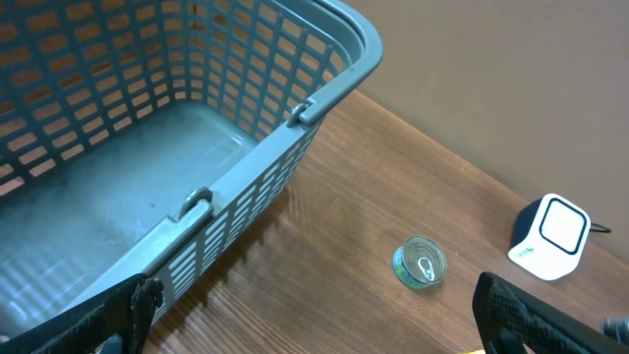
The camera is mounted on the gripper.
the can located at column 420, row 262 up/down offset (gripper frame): 25.1 cm down
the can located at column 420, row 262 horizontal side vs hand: right
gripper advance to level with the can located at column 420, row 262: 30.2 cm
